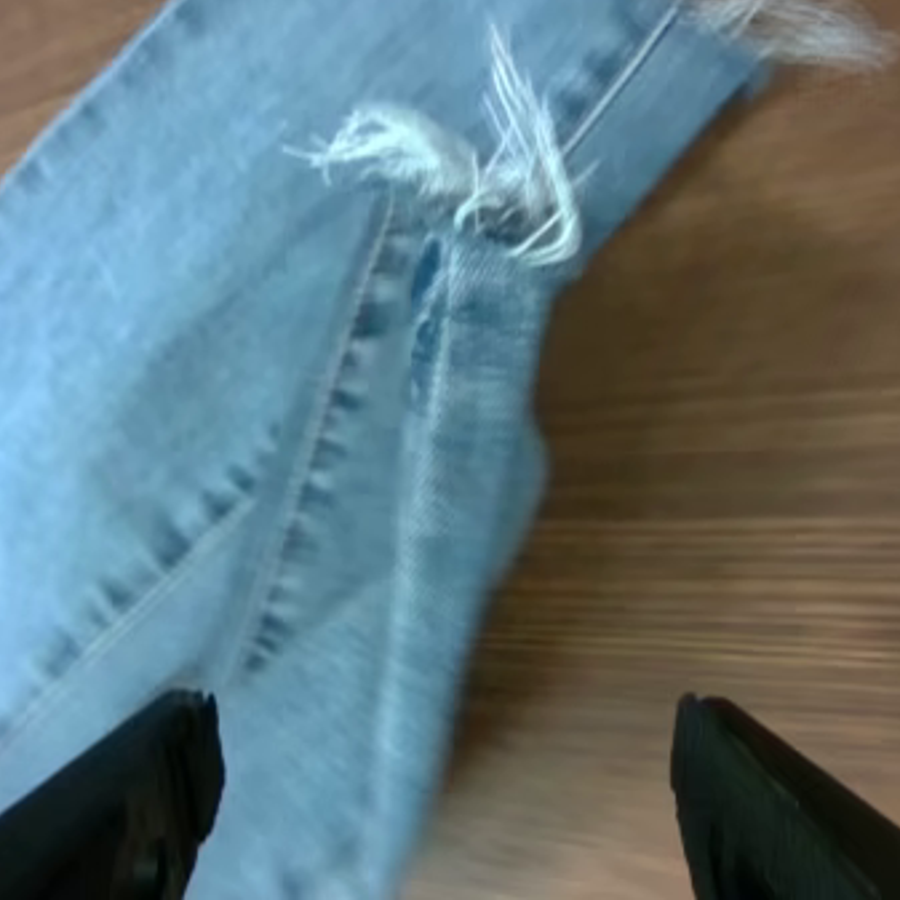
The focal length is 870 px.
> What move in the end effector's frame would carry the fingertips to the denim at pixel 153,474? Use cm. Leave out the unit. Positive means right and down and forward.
-8.2, +4.3, +13.9
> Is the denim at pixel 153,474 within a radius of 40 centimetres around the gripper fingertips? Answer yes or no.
yes
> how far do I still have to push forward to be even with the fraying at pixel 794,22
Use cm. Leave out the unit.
12.2
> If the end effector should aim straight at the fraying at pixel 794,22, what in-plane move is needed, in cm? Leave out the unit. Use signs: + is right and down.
+7.1, -7.1
